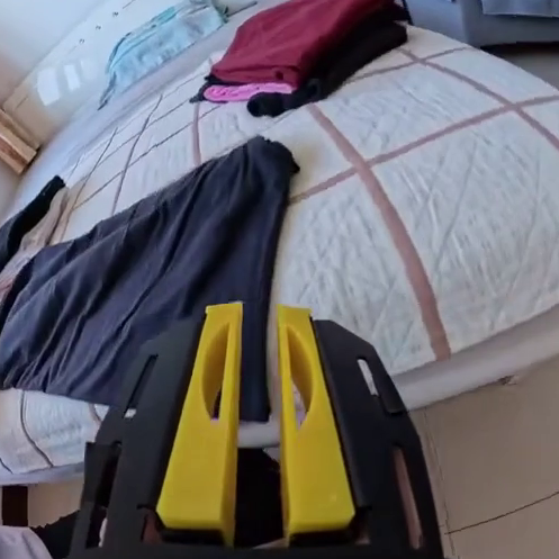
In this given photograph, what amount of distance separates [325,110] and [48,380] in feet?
1.73

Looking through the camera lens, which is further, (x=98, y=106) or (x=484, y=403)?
(x=98, y=106)

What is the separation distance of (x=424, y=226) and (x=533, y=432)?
68.1 cm

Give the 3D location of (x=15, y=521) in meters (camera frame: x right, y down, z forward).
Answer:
(-1.332, 1.115, 0.888)

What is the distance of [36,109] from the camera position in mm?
1745

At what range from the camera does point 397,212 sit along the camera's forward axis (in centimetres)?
25.1

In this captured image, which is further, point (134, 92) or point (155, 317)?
point (134, 92)

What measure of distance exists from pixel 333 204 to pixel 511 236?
0.15 meters

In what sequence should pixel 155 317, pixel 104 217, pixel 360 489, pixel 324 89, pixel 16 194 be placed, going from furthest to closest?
pixel 16 194 → pixel 104 217 → pixel 324 89 → pixel 155 317 → pixel 360 489

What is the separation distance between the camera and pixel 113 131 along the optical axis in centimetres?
95.5

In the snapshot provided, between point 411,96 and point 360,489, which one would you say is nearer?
point 360,489

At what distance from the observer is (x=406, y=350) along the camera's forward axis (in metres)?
0.23

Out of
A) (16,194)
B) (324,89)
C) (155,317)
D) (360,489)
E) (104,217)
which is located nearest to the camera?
(360,489)

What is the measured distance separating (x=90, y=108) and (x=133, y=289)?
197.3cm

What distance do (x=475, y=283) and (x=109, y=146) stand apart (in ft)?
3.25

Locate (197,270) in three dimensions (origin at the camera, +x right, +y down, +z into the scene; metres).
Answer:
(-0.082, -0.011, 0.314)

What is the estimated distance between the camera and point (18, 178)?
172.4 centimetres

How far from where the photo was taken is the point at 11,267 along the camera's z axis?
608 mm

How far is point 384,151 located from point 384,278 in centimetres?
14.2

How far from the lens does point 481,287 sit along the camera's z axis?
214 millimetres

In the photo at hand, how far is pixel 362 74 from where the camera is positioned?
0.41m

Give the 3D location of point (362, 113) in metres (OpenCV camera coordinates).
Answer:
(0.099, -0.203, 0.355)

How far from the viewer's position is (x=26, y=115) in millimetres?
1733
